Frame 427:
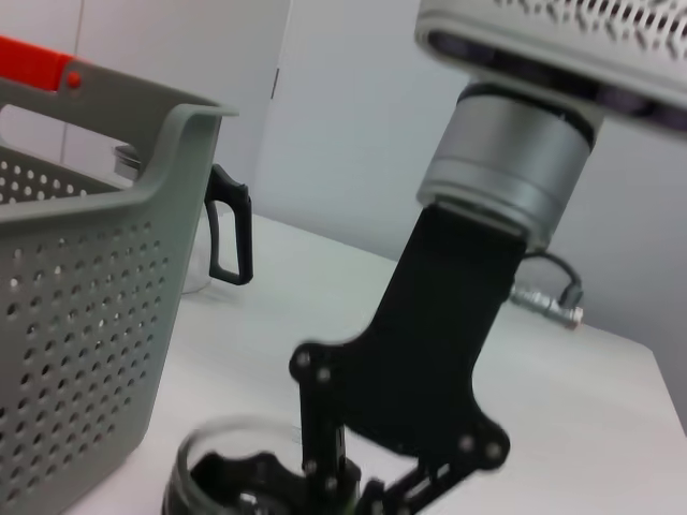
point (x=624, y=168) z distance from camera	855 mm
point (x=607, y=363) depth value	719 mm
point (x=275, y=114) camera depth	955 mm
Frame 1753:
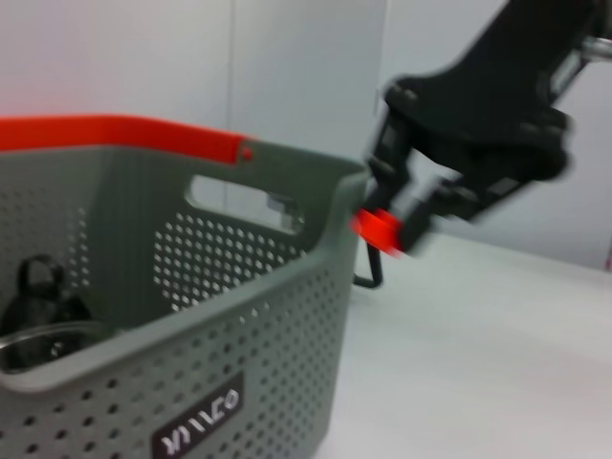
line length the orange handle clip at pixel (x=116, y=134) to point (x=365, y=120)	547 mm
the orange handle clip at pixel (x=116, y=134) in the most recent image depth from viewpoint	470 mm
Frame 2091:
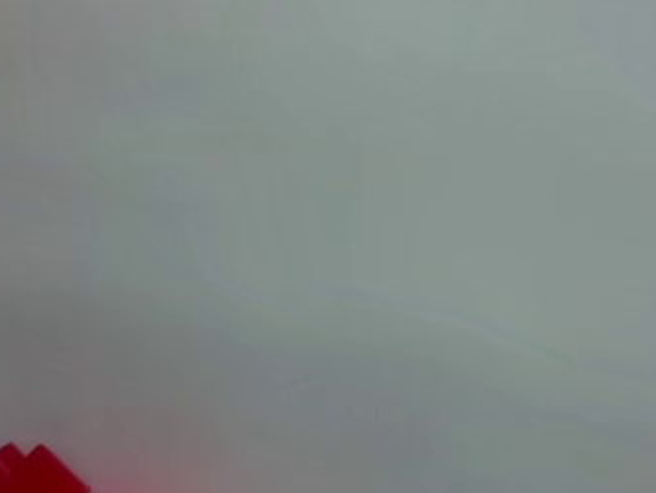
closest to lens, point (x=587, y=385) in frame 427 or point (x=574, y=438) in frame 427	Point (x=574, y=438) in frame 427
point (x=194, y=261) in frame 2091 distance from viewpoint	195 mm
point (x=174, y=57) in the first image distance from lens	707 mm
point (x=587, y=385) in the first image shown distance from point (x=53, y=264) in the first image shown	545 mm
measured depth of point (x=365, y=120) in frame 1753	943 mm
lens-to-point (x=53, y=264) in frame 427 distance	235 mm
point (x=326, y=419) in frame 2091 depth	192 mm
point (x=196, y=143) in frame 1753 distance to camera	460 mm
